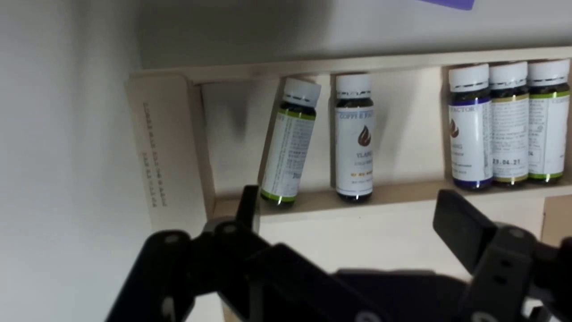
Quick one: depth of the spot at (346, 238) (centimeters)? A rough figure will do. Reply in plain English. -> The z-distance from the camera to the spot at (346, 238) is 24 centimeters.
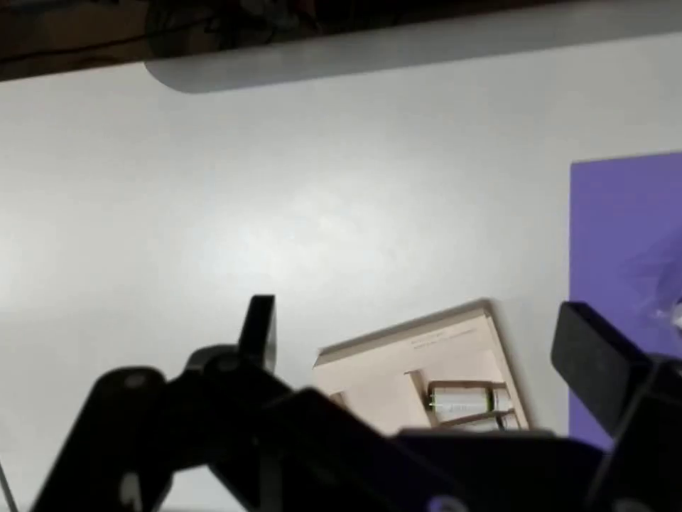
Quick one: depth of the spot at (292, 166) (centimeters)? A rough figure will do. Reply in plain English. -> The z-distance from the camera to the spot at (292, 166) is 50 centimeters.
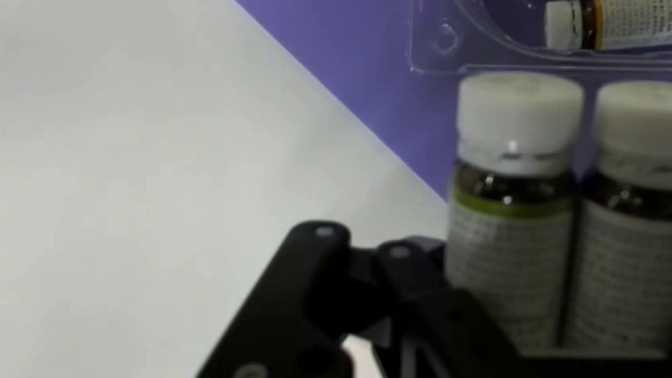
Quick one: depth of the spot at (373, 207) (centimeters)? A rough figure will do. Reply in plain English. -> The z-distance from the camera to the spot at (373, 207) is 29 centimeters.
